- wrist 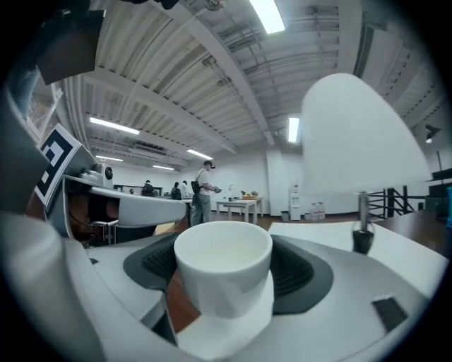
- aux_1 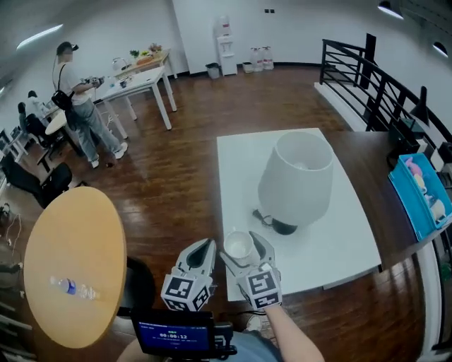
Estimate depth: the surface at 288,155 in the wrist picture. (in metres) 3.14 m
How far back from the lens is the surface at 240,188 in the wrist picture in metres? 3.99 m
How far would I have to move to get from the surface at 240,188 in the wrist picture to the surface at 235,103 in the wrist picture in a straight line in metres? 2.81 m
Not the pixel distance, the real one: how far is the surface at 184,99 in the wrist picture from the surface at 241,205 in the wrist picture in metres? 2.43 m
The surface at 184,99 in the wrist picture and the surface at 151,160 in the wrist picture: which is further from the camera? the surface at 151,160 in the wrist picture
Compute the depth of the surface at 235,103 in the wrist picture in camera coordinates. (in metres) 2.03 m
